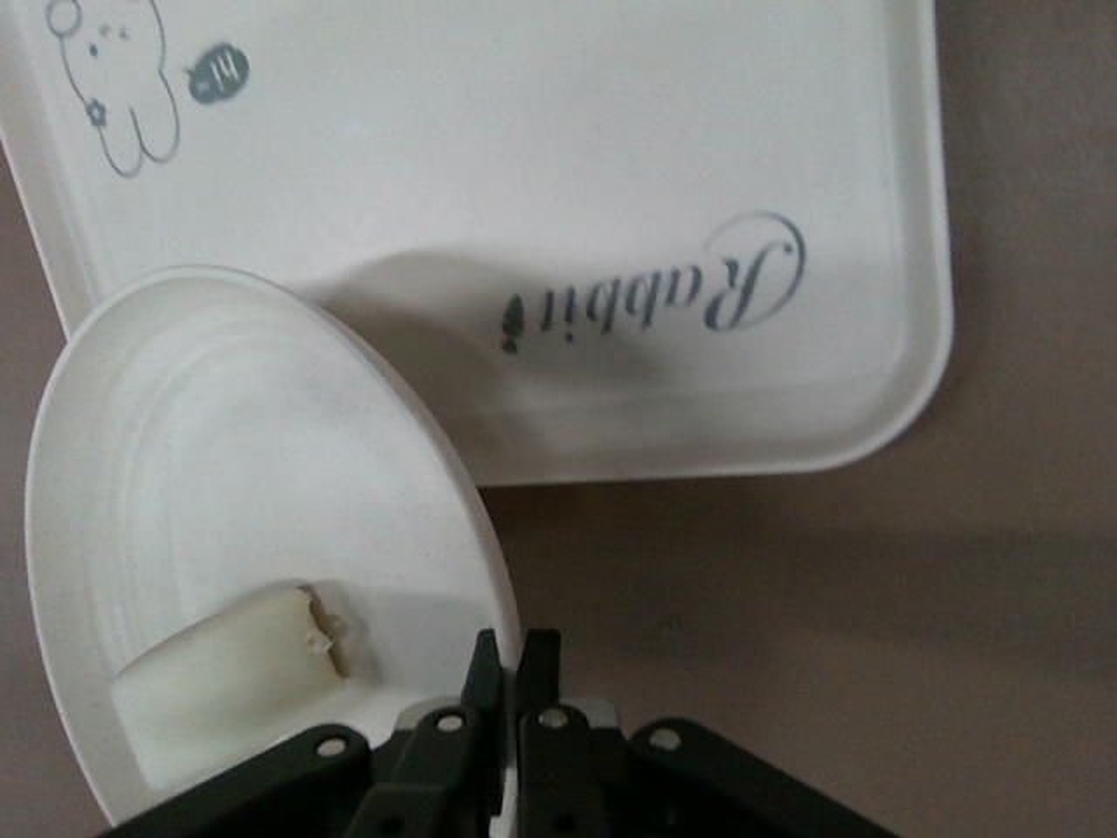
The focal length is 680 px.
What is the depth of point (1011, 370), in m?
0.15
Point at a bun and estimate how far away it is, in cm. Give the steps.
Location: (229, 671)
Edges: (128, 741), (327, 632)
Size in pixels = √((327 − 128)² + (741 − 632)²) = 227 px
Actual size ≈ 6.2 cm
Depth = focal length × actual size / size in pixels = 680 × 6.2 / 227 = 18.6 cm
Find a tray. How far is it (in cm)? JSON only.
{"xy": [576, 210], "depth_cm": 18.2}
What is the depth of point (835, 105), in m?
0.15
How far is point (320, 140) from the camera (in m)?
0.21
